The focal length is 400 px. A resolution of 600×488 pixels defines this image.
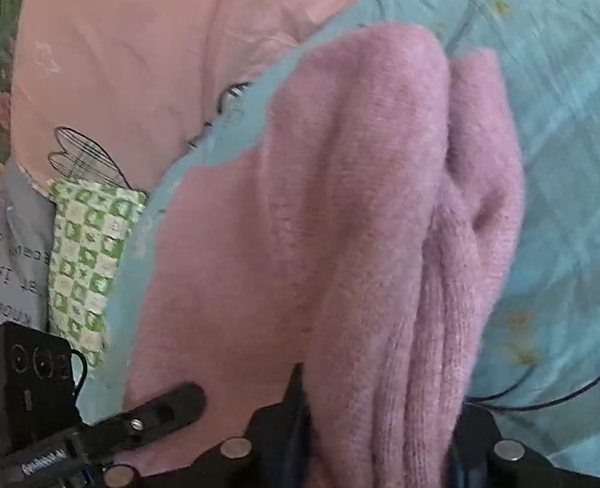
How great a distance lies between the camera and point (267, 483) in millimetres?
71

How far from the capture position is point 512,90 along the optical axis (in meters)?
0.127

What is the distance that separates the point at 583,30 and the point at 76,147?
2.094ft

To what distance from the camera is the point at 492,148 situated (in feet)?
0.358

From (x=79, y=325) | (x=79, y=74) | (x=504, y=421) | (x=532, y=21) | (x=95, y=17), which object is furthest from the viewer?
(x=79, y=325)

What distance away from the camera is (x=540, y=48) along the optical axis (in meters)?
0.120

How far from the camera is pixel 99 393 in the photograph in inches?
21.30

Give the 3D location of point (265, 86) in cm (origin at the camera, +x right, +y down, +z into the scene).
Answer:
(-3.5, -14.2, 34.0)

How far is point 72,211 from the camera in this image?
64.1 cm

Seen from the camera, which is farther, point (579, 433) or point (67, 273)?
point (67, 273)

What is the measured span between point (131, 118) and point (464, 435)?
1.628 ft

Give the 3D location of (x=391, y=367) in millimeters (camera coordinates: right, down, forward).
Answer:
(21, 28, 86)

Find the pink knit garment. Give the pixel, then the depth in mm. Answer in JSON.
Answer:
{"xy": [373, 234], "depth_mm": 94}

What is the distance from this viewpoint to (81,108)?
1.492 ft

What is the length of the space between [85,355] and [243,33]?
59.1cm

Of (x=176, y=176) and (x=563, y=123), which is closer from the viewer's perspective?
(x=563, y=123)

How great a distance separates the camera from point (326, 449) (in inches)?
3.34

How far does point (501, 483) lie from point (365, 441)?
32mm
